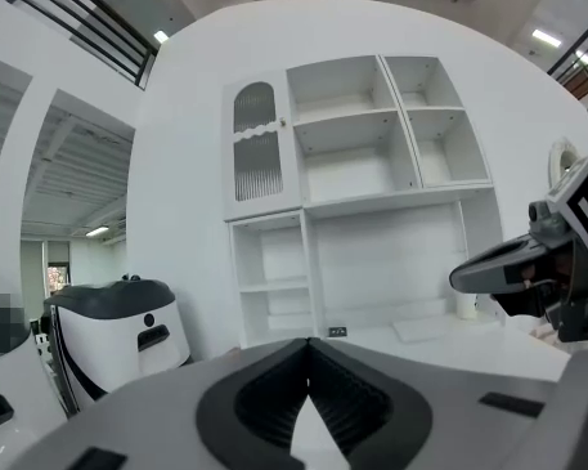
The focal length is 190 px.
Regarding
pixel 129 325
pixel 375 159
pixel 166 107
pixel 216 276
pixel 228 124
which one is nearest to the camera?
pixel 129 325

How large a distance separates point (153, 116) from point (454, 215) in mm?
2121

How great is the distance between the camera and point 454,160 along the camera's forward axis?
672mm

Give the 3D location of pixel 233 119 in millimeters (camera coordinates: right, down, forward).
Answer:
(-249, -475, 722)

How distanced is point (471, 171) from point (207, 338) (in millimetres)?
1505

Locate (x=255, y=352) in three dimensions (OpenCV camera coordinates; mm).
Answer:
(-20, 59, 88)

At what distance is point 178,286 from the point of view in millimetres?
1047

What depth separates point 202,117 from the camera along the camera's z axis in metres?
1.10

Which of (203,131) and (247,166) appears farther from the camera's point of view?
(203,131)

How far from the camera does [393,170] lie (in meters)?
0.78

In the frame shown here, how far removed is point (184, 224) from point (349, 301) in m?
0.98

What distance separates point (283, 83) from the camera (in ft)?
2.24

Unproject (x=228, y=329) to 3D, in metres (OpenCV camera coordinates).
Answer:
(-0.355, 0.498, 0.946)

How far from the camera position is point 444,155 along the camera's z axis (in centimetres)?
74.0

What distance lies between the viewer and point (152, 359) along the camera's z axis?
0.59 meters

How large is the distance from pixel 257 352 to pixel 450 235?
3.168ft

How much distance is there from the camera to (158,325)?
26.78 inches

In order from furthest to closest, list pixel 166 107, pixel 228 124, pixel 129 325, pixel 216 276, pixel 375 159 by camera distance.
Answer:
pixel 166 107, pixel 216 276, pixel 375 159, pixel 228 124, pixel 129 325

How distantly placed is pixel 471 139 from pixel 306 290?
93.3cm

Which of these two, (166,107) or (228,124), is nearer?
(228,124)

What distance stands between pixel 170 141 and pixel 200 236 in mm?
746

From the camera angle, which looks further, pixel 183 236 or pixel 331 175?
pixel 183 236

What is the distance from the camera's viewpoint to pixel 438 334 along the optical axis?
0.54 meters
